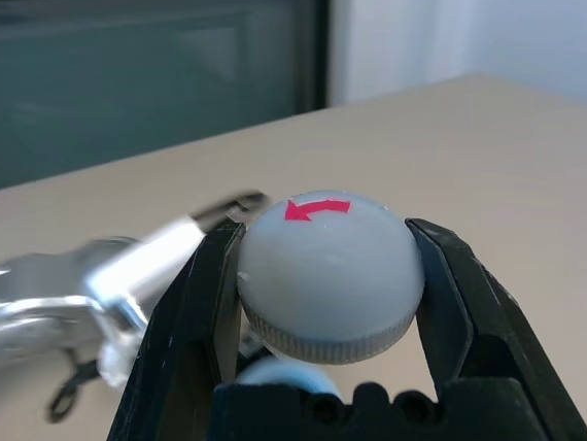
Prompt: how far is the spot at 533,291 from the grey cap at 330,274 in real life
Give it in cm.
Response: Roughly 44.2 cm.

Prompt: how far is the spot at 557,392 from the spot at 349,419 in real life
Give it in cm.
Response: Roughly 3.7 cm.

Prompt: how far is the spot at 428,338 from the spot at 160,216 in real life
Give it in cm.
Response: Roughly 53.7 cm.

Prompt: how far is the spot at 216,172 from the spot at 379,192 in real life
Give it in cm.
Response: Roughly 27.5 cm.

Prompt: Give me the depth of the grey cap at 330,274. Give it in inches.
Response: Roughly 4.1 in.

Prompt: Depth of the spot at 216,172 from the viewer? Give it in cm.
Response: Roughly 69.5 cm.

